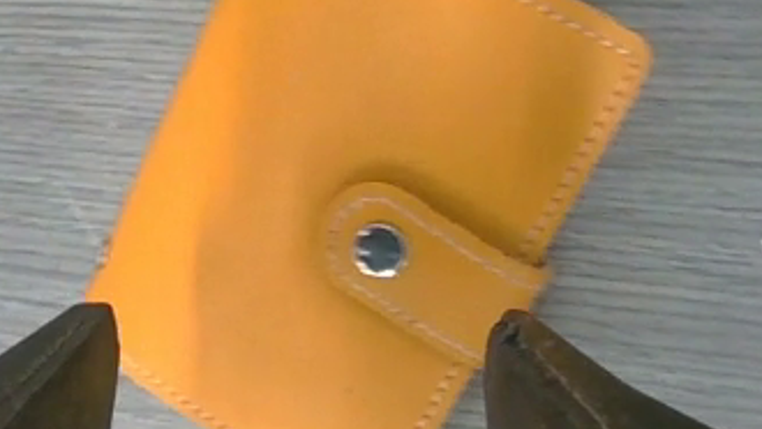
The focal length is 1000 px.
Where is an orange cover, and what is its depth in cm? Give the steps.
Position in the image: (402, 95)
Opposite edges: (169, 111), (537, 293)
Size in pixels = √((537 − 169)² + (293 − 111)²) = 411 px
Real size ≈ 7.6 cm
Distance from the camera = focal length × real size / size in pixels = 1000 × 7.6 / 411 = 18.5 cm
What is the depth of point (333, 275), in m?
0.181
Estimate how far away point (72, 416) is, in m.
0.120
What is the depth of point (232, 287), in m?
0.190
